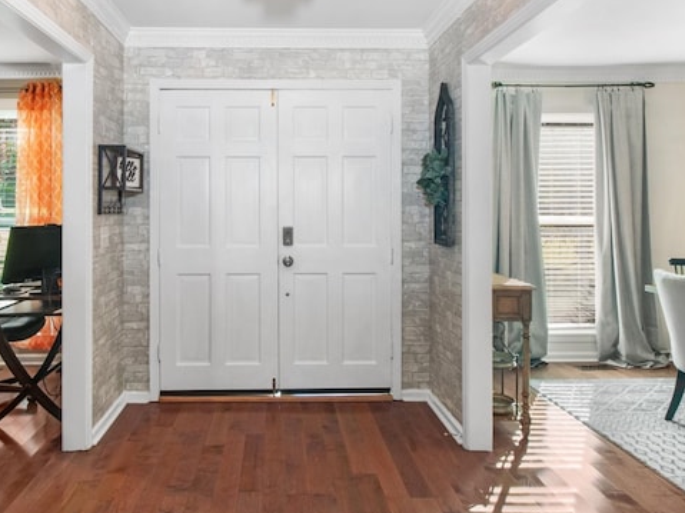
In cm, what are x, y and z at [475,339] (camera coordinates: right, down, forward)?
(73, 46, 322)

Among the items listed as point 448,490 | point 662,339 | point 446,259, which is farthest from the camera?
point 662,339

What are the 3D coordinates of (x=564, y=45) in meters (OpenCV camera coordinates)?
(1.68, -1.62, 4.42)

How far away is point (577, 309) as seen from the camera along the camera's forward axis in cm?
534

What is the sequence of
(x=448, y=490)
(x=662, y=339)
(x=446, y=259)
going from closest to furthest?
(x=448, y=490), (x=446, y=259), (x=662, y=339)

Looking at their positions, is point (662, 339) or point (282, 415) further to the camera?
point (662, 339)

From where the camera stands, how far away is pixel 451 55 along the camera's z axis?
3.52m

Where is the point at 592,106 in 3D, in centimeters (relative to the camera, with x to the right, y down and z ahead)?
(220, -133, 516)

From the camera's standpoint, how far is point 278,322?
397 centimetres

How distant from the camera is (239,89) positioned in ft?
12.7

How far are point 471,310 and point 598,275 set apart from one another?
2535 mm

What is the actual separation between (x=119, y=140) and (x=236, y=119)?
0.80m

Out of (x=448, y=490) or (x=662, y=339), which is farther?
(x=662, y=339)

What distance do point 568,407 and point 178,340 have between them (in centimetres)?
271

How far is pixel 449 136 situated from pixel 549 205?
2.21 m

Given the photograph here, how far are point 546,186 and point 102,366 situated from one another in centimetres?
406

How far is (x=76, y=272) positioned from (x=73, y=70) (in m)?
1.11

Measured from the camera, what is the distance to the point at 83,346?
3032mm

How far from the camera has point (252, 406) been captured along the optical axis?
12.5 feet

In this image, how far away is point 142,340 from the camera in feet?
12.6

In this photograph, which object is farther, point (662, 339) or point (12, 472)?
point (662, 339)

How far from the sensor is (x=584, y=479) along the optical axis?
2.91 metres

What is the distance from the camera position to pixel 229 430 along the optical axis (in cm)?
338
